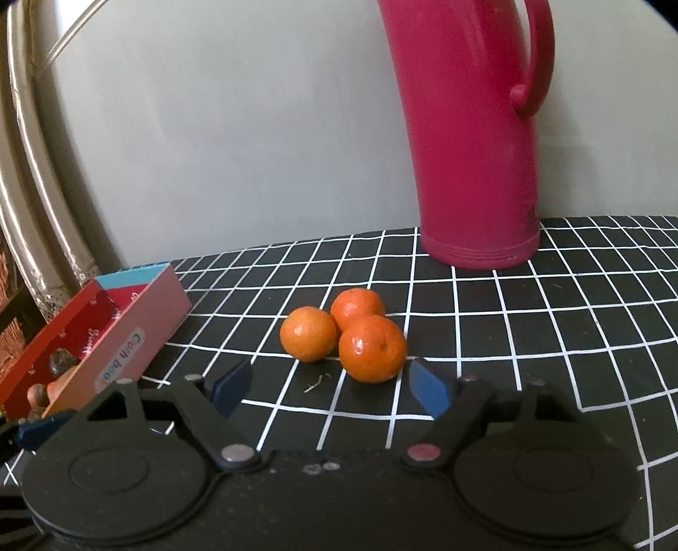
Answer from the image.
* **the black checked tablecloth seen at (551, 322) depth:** 19.2 cm
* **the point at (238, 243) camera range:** 48.9 cm
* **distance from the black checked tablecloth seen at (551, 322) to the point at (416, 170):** 18.5 cm
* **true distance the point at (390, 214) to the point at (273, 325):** 21.8 cm
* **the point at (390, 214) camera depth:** 39.6 cm
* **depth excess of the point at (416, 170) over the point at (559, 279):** 5.7 cm
